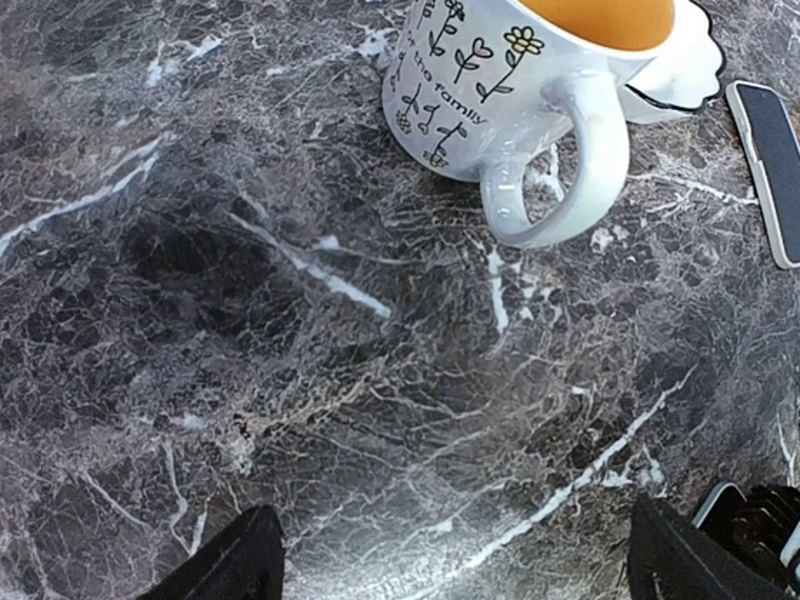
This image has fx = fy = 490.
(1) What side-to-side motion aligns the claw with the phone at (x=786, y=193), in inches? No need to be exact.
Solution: 10 in to the right.
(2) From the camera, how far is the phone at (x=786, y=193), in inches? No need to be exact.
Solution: 12 in.
